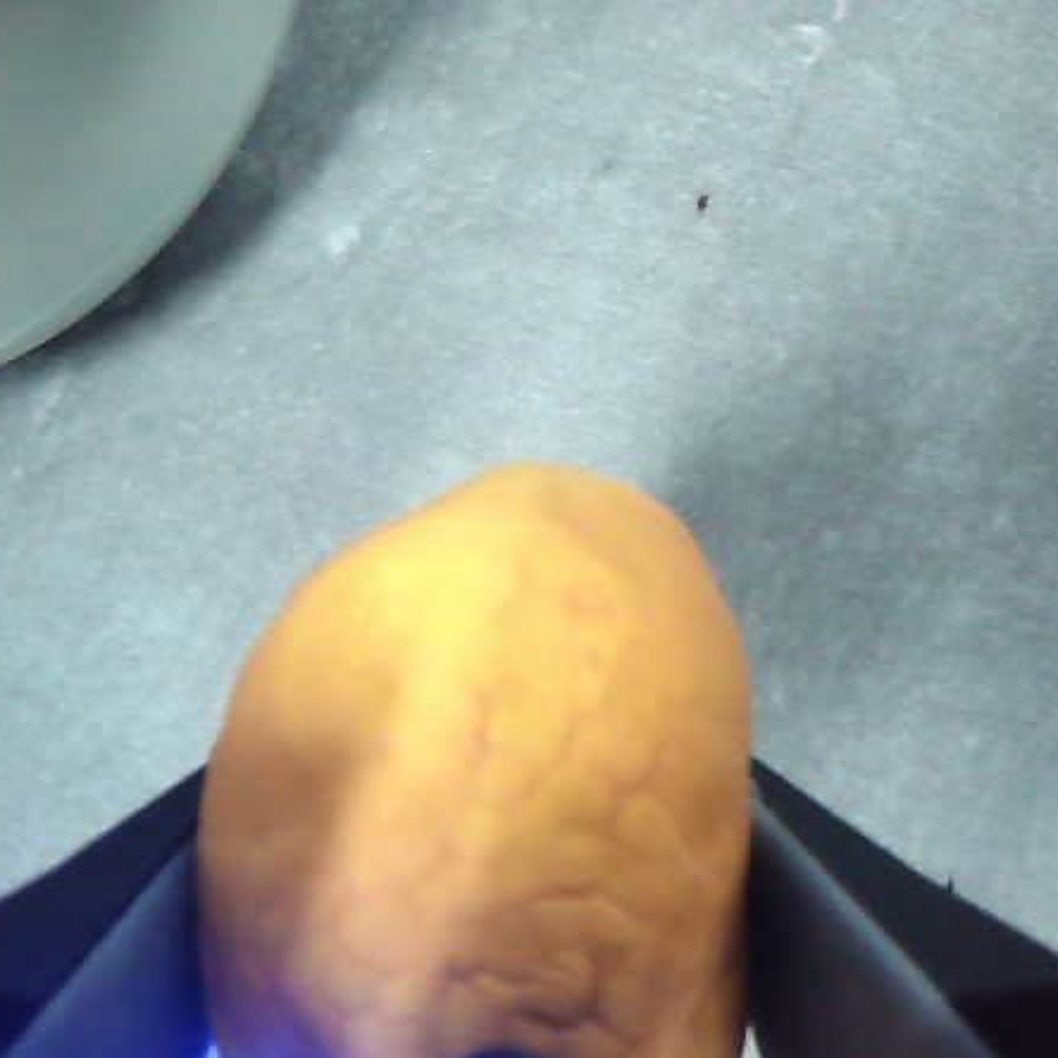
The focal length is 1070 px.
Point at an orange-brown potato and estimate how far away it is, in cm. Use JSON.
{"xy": [477, 808], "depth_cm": 8.1}
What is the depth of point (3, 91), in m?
0.177
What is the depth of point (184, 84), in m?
0.211
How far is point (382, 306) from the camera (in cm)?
26.3
